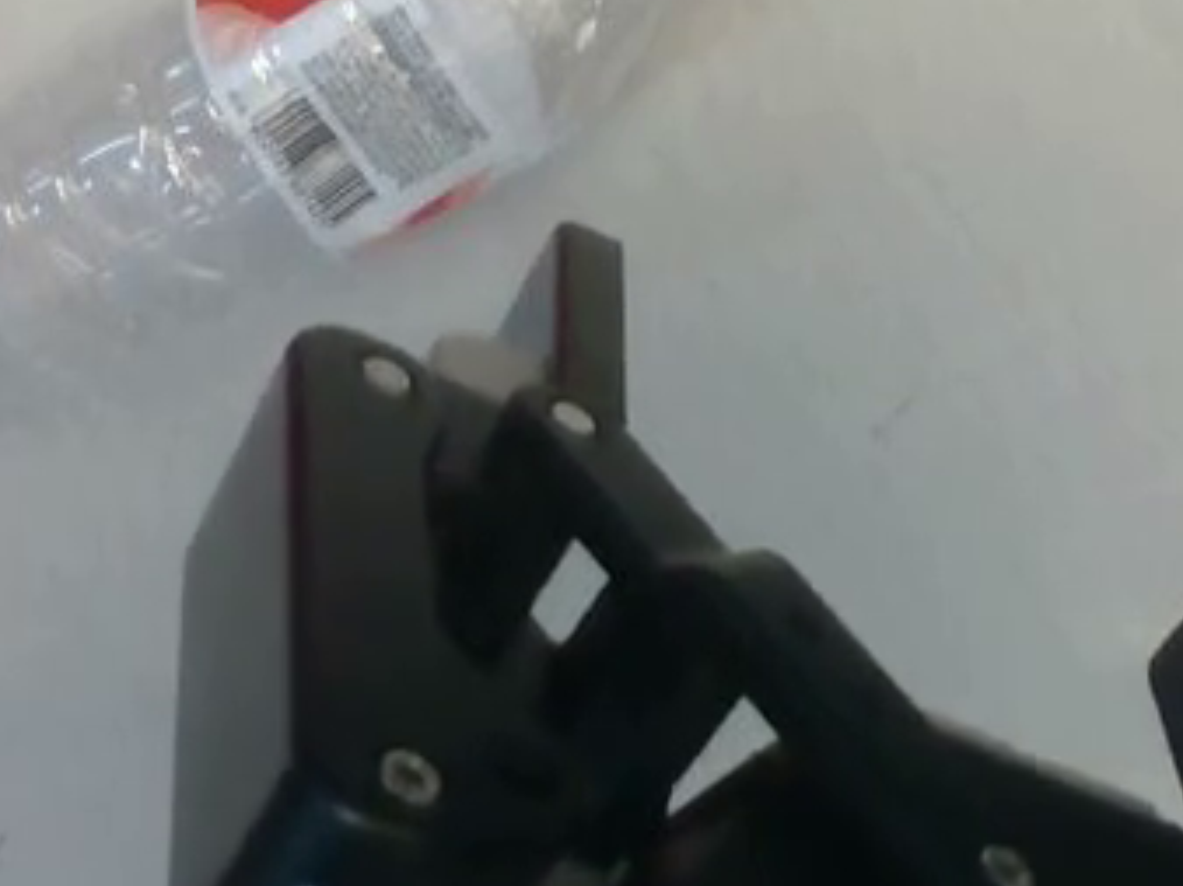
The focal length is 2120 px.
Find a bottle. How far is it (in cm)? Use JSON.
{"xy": [428, 19], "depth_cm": 42.2}
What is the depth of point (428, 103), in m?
0.432
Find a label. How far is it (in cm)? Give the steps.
Position in the image: (337, 78)
Edge pixels: (230, 129), (432, 24)
Apparent size = sqrt((432 - 230)^2 + (129 - 24)^2) = 228 px
True size: about 4.7 cm
Depth = focal length * true size / apparent size = 2120 * 4.7 / 228 = 43.7 cm
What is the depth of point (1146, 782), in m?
0.652
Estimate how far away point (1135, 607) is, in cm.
60.8
